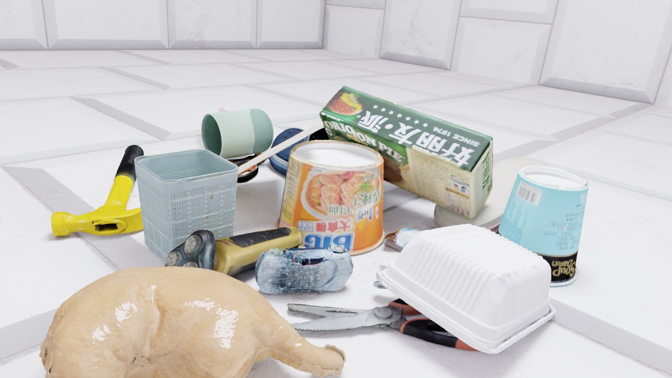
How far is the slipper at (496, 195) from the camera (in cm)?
74.0
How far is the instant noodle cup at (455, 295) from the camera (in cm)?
48.3
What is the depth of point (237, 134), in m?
0.823
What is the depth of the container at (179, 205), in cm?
55.0
